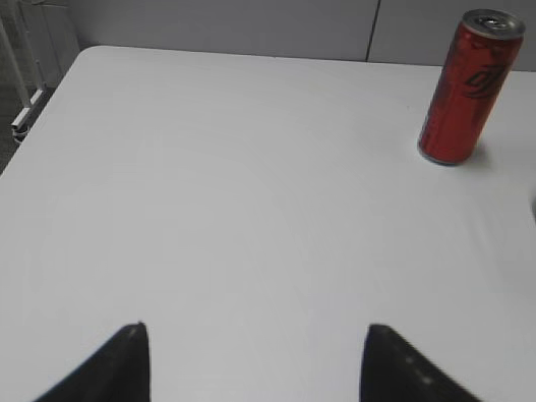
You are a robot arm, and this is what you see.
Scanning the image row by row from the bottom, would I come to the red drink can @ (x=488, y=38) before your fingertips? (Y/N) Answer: N.
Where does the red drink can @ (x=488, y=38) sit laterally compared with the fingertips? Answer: Close to 20.2 cm to the right.
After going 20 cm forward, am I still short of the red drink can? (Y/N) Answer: Y
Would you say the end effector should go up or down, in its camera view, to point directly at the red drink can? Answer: Up.
